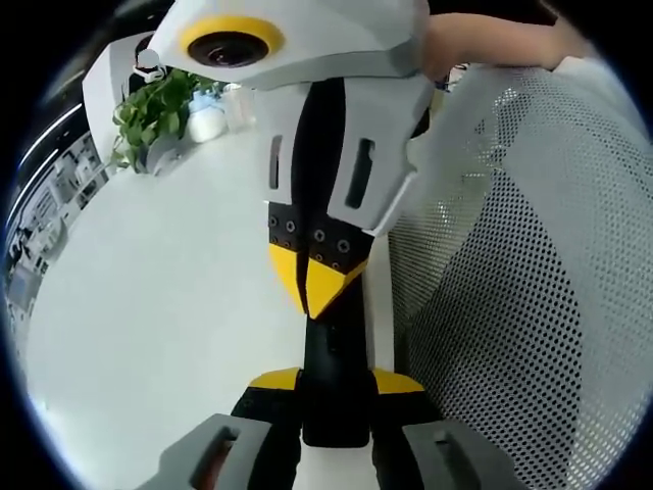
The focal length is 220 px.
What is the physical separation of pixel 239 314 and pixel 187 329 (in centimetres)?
5.3

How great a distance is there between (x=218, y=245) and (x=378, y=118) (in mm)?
201

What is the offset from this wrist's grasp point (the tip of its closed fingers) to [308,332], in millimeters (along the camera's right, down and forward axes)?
(-17, -3, 15)

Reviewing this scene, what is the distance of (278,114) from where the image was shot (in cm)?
8.5

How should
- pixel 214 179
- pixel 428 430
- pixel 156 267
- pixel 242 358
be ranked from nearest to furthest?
pixel 428 430
pixel 242 358
pixel 156 267
pixel 214 179

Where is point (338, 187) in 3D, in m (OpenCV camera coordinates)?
(0.000, -0.032, 0.090)

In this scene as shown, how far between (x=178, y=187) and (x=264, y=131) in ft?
1.079

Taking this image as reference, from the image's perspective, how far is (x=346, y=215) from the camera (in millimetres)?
95

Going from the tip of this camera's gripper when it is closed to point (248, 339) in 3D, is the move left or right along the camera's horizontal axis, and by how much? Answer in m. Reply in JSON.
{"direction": "left", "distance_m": 0.064}

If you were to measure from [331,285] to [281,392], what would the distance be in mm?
64

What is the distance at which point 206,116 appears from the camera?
39.5 centimetres

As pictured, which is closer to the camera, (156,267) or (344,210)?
(344,210)

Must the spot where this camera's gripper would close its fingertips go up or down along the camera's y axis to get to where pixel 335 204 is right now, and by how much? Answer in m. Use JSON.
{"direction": "up", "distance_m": 0.076}

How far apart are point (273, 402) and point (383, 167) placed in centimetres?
10.3

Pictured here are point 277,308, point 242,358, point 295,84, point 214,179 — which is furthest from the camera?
point 214,179

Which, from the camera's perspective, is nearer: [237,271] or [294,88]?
[294,88]

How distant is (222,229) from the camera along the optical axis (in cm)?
21.9

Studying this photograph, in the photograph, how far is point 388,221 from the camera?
0.294 ft

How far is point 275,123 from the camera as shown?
0.288ft

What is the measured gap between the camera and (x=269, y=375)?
0.092 m

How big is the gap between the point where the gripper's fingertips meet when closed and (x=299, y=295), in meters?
0.038

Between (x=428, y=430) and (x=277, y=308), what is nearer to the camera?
(x=428, y=430)

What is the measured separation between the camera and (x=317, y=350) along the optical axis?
0.121m

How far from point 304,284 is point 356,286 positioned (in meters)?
0.044

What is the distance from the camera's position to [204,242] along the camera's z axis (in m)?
0.207

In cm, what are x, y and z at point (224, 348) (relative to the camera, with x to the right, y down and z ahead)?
(-8.6, 6.7, 13.9)

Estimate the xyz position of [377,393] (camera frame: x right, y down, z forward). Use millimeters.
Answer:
(17, 57, 80)
